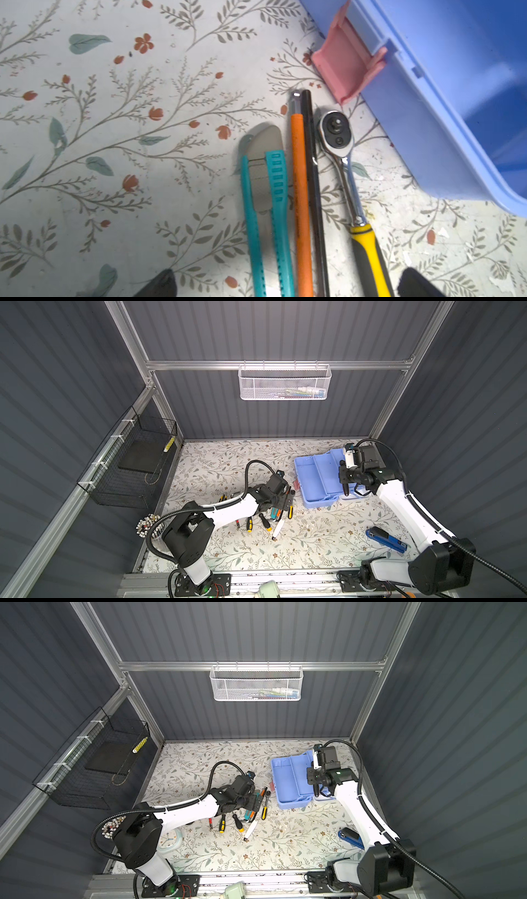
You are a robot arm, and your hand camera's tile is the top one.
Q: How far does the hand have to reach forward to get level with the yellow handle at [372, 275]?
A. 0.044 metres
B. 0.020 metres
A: A
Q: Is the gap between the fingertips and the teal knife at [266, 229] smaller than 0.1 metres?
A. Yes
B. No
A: A
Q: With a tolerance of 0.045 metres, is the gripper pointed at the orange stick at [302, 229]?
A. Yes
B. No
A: A
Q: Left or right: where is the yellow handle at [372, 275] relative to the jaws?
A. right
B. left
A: A
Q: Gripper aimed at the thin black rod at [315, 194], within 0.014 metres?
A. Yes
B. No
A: B
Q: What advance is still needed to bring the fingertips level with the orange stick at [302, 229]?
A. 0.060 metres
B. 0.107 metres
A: A
